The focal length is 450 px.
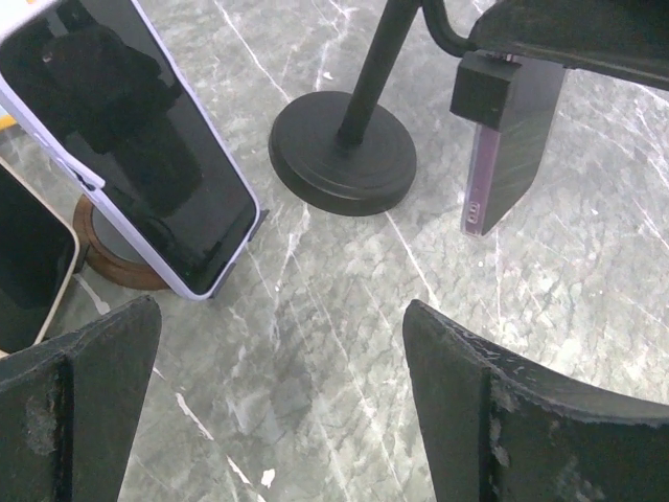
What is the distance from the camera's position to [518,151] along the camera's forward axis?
20.8 cm

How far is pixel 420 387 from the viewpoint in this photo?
12.9 centimetres

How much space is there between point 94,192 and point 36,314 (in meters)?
0.070

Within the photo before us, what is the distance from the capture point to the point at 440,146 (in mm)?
383

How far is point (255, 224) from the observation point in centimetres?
27.6

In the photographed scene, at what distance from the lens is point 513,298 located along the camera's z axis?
32.2cm

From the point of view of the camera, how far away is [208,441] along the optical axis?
0.223 meters

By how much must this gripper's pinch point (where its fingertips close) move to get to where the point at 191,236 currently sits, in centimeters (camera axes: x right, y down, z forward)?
(-5.7, -2.6, 8.3)

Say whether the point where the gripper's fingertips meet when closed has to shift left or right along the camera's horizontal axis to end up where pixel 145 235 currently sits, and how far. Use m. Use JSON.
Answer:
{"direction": "left", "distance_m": 0.071}

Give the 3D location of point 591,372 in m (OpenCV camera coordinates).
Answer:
(0.168, 0.080, 0.308)

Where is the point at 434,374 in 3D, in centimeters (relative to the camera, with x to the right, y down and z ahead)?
(2.5, 3.2, 11.7)

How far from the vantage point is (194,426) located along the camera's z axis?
22.5cm

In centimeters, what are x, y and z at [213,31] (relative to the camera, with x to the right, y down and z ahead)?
(-10.6, -19.1, 38.5)

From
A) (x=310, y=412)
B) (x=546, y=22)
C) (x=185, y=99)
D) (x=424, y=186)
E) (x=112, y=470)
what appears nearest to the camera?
(x=112, y=470)

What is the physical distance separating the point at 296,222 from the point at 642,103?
16.79 inches

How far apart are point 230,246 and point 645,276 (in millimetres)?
321

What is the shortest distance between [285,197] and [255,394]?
137 mm

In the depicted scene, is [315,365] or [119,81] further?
[315,365]

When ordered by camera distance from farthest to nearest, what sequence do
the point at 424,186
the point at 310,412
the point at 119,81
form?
the point at 424,186 → the point at 310,412 → the point at 119,81

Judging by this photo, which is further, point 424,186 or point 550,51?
point 424,186

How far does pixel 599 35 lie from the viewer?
152 millimetres

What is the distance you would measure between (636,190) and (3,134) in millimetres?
506

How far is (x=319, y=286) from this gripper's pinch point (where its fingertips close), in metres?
0.138

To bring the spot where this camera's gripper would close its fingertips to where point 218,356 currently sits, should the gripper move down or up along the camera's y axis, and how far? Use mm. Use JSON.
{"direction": "down", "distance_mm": 40}

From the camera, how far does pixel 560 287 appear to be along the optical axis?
0.339 meters

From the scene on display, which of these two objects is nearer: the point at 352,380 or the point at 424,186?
the point at 352,380

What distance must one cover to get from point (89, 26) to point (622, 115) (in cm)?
49.9
